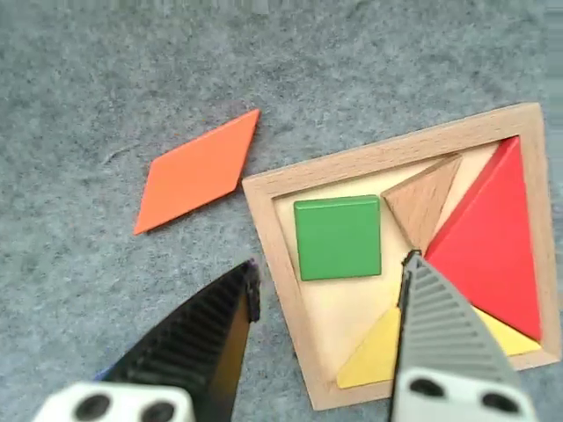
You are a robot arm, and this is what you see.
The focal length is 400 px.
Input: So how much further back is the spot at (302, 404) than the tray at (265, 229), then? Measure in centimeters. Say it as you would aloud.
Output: Four centimetres
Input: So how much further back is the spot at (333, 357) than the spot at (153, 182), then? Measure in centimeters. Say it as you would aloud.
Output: Three centimetres
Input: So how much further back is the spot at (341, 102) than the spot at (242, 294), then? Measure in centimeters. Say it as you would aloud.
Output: Five centimetres
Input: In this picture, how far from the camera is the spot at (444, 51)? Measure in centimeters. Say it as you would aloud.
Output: Sixteen centimetres
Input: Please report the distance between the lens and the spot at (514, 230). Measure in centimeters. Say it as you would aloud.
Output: Seventeen centimetres
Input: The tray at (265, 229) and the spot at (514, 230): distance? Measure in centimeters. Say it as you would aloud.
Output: Ten centimetres
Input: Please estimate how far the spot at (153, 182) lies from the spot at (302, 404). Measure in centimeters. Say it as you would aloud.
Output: Thirteen centimetres
